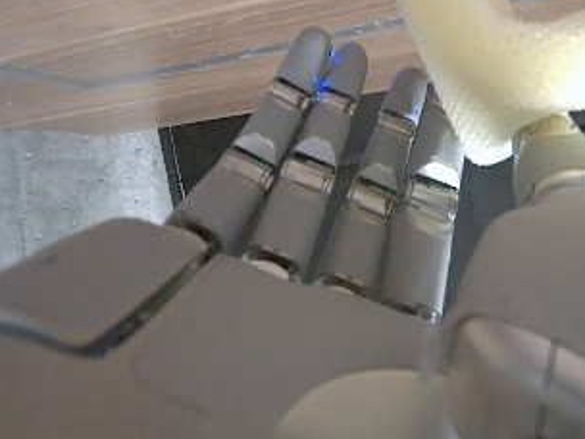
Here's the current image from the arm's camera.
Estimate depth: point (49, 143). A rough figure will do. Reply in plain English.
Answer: The camera depth at point (49, 143) is 658 millimetres.
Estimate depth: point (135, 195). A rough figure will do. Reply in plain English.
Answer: The camera depth at point (135, 195) is 782 millimetres.
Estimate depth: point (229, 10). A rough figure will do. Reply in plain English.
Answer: The camera depth at point (229, 10) is 276 millimetres.
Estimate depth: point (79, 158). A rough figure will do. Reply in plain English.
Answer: The camera depth at point (79, 158) is 697 millimetres.
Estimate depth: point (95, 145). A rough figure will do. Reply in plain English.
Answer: The camera depth at point (95, 145) is 722 millimetres.
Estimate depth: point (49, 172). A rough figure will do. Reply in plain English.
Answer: The camera depth at point (49, 172) is 656 millimetres.
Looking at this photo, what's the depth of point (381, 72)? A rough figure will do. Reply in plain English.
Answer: From the viewpoint of this photo, point (381, 72) is 456 millimetres away.
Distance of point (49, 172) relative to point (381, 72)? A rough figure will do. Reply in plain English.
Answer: In the real scene, point (381, 72) and point (49, 172) are separated by 476 millimetres, point to point.
